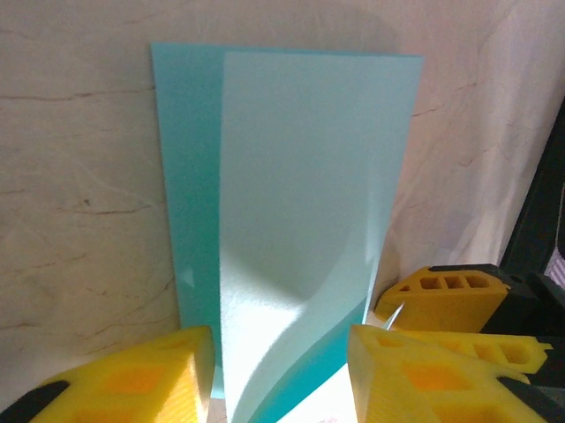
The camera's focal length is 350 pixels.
**Question:** Check whether the distance from the camera to the folded layers located at column 300, row 176 exceeds 0.2 meters. (yes/no)
**Answer:** no

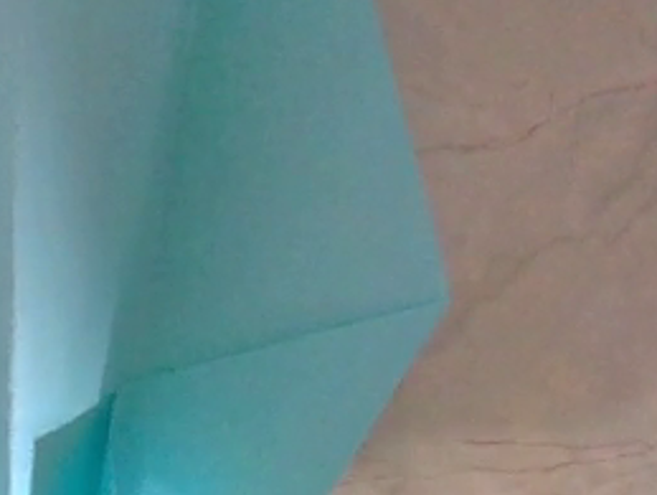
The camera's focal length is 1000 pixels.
**Question:** Check whether the distance from the camera to the spot at column 625, row 250 exceeds 0.23 meters. (yes/no)
**Answer:** no

